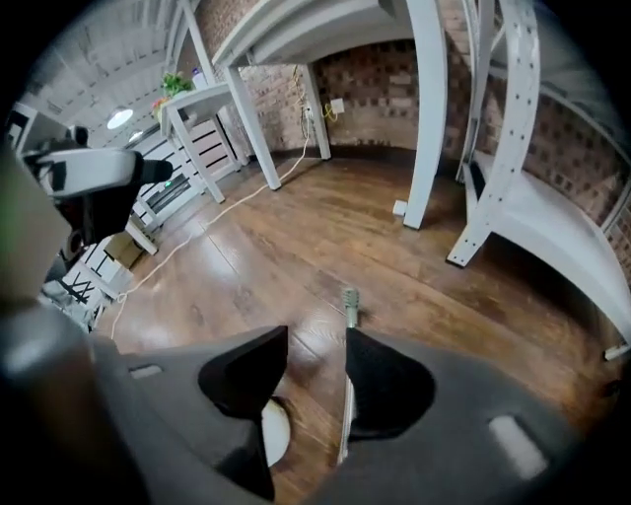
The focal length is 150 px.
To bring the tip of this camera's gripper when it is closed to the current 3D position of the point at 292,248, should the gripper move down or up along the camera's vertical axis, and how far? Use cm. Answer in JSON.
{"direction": "up", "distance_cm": 7.4}

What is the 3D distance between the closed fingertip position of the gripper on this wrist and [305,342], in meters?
0.216

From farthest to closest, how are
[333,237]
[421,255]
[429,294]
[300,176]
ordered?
[300,176], [333,237], [421,255], [429,294]

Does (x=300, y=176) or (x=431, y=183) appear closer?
(x=431, y=183)

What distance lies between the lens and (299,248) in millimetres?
459

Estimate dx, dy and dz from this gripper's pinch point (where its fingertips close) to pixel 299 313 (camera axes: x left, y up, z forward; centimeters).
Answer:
(3.7, -8.0, 21.9)

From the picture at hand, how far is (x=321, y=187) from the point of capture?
0.700 metres

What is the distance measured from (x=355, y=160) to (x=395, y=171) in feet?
1.032

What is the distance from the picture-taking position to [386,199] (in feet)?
1.771

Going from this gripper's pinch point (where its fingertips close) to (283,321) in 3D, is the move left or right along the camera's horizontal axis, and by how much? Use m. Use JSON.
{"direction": "left", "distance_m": 0.073}

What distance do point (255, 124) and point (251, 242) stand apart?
570 millimetres

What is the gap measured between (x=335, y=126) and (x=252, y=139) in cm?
57.2

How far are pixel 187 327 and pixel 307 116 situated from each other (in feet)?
4.444

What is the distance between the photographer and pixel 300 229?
51.9 centimetres

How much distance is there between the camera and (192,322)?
354mm

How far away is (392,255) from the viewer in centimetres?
37.1

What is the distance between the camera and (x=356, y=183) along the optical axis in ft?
2.181

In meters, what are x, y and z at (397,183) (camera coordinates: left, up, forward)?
(-0.364, 0.326, 0.606)

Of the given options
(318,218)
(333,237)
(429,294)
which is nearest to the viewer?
(429,294)

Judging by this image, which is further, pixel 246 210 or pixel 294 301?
pixel 246 210

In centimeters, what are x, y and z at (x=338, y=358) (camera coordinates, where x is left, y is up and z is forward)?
(-3.8, -19.6, 24.9)

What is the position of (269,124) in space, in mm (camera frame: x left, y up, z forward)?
(455, 1206, 1094)

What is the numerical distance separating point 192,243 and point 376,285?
0.866 metres

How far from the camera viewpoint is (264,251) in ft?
1.584

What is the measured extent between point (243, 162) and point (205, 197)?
0.773 meters

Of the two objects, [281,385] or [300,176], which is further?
[300,176]

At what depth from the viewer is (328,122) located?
0.816 m
